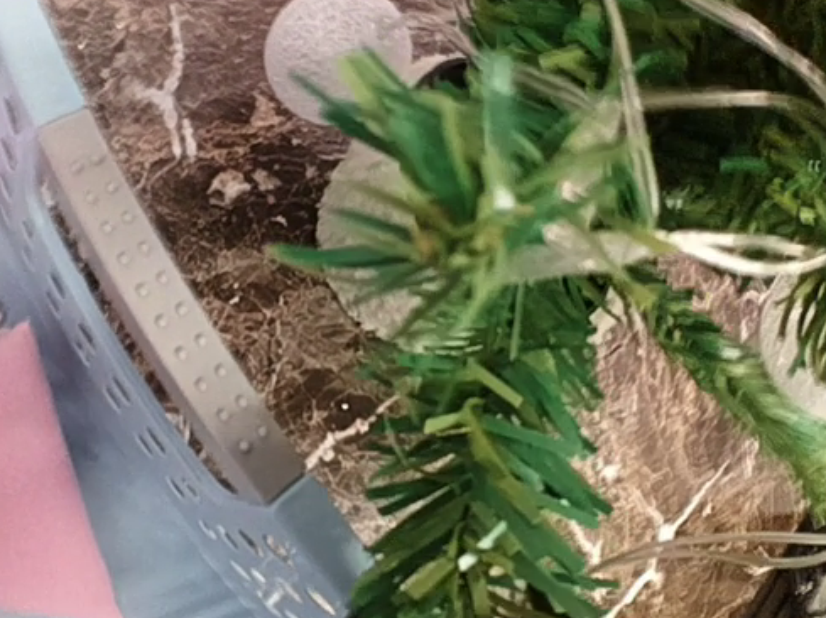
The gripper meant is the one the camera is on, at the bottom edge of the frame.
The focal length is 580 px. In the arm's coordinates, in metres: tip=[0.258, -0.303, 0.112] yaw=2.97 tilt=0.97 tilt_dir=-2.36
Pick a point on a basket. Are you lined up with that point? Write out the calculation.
Basket: pixel (232, 581)
Going straight down, the gripper lands at: (257, 550)
Offset right in the picture ≈ -0.009 m
Offset up in the picture ≈ -0.010 m
Picture right, in the arm's axes = (cos(yaw), sin(yaw)) = (cos(2.97), sin(2.97)) = (-0.985, 0.171)
Picture up, in the arm's axes = (-sin(yaw), cos(yaw)) = (-0.171, -0.985)
Move = offset right × picture right + offset up × picture up = -0.009 × (-0.985, 0.171) + (-0.010) × (-0.171, -0.985) = (0.011, 0.008) m
Goal = tip + move = (0.258, -0.303) + (0.011, 0.008) = (0.269, -0.295) m
Distance to move = √(0.011² + 0.008²) = 0.014 m
Lined up (within 0.02 m)? 0.014 < 0.02, so yes
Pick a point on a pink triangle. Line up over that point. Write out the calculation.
Pink triangle: pixel (10, 544)
Going straight down, the gripper lands at: (257, 550)
Offset right in the picture ≈ -0.077 m
Offset up in the picture ≈ -0.002 m
Picture right, in the arm's axes = (cos(yaw), sin(yaw)) = (cos(2.97), sin(2.97)) = (-0.985, 0.171)
Picture up, in the arm's axes = (-sin(yaw), cos(yaw)) = (-0.171, -0.985)
Move = offset right × picture right + offset up × picture up = -0.077 × (-0.985, 0.171) + (-0.002) × (-0.171, -0.985) = (0.076, -0.011) m
Goal = tip + move = (0.258, -0.303) + (0.076, -0.011) = (0.334, -0.314) m
Distance to move = √(0.076² + (-0.011)²) = 0.077 m
Lined up already (within 0.02 m)? 0.077 ≥ 0.02, so no
